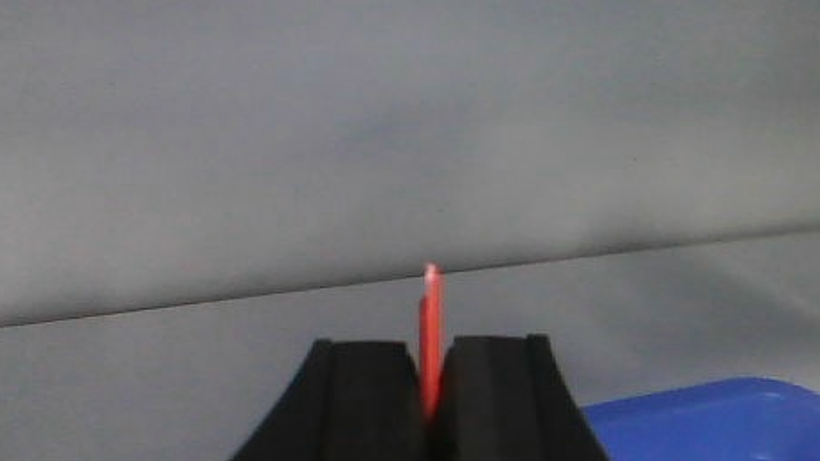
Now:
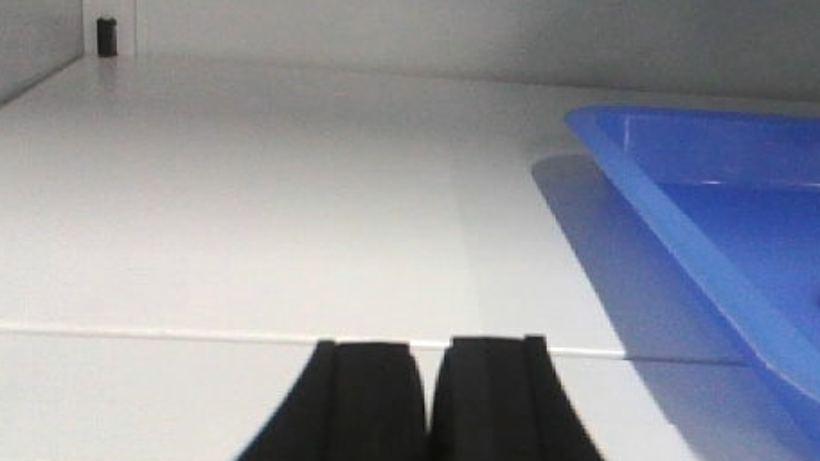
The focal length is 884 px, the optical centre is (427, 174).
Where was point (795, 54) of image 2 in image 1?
[409, 229]
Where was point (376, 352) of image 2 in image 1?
on the gripper
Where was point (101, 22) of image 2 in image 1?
out of view
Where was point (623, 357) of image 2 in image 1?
out of view
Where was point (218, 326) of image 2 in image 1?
out of view
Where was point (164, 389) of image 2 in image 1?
out of view
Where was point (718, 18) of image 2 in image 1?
[322, 206]
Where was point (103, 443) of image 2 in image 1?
out of view
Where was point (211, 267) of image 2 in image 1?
out of view
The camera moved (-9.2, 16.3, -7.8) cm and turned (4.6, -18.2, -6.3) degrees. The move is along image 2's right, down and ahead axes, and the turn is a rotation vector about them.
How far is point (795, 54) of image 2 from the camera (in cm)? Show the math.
Match in image 1: (409, 229)
Lens distortion: small
Without the rotation = (409, 229) rotated by (-4.6, 18.2, 6.3) degrees = (688, 319)
Disparity in y = 319 − 54 = 265 px
Pixels from centre = 319 − 174 = 145 px
Depth = (focal length × move down − pixels from centre × move ahead) / disparity = (884 × 16.3 − 145 × (-7.8)) / 265 = (14409.2 − (-1131)) / 265 = 15540.2 / 265 = 58.6 cm
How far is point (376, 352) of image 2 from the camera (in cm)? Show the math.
Match in image 1: it moves with the camera, so can't triangulate
Depth ≈ 10.9 cm
